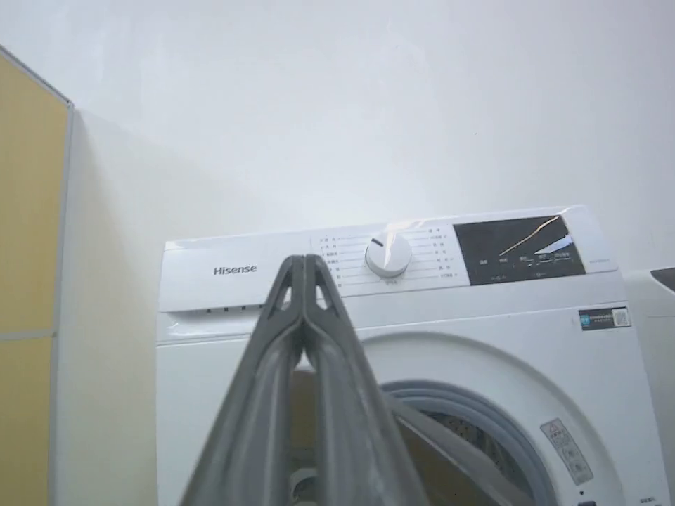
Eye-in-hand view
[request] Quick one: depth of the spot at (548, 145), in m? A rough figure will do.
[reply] 0.84
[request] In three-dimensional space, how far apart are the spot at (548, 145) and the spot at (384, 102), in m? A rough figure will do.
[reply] 0.40
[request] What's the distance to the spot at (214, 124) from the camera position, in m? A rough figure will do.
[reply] 0.81
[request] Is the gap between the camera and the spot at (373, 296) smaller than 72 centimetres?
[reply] Yes
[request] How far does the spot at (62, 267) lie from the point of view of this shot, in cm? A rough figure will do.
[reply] 75
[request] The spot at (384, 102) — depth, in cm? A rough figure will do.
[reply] 83
